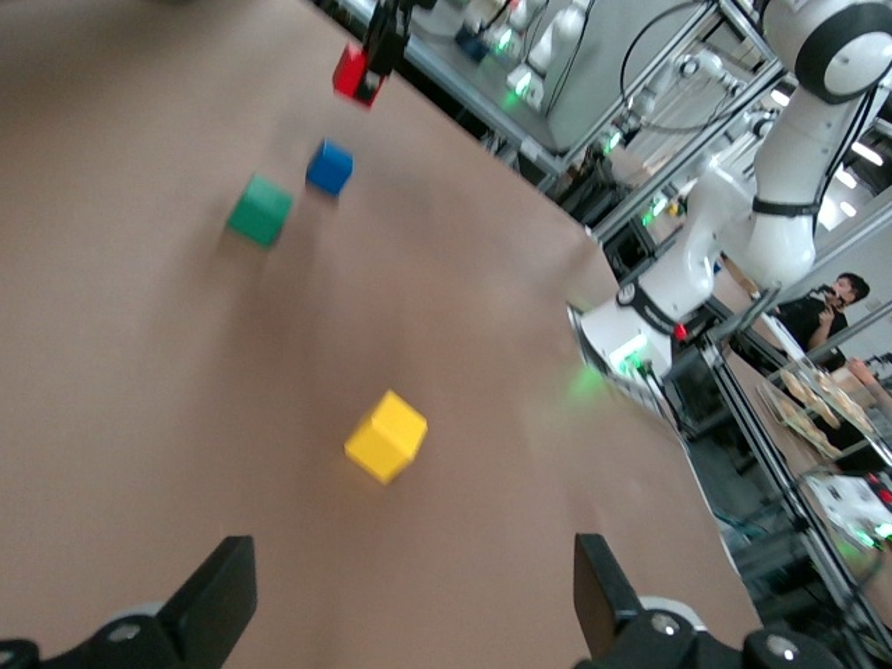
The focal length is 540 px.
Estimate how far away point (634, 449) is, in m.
0.90
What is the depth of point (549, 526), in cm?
62.0
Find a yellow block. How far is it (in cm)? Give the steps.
Location: (386, 436)
Endpoints: (364, 469), (413, 408)
Size in pixels = √((413 - 364)² + (469 - 408)²) = 78 px
Physical size ≈ 7.3 cm
Distance = focal length · physical size / size in pixels = 540 · 7.3 / 78 = 50.5 cm
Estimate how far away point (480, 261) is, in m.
1.00
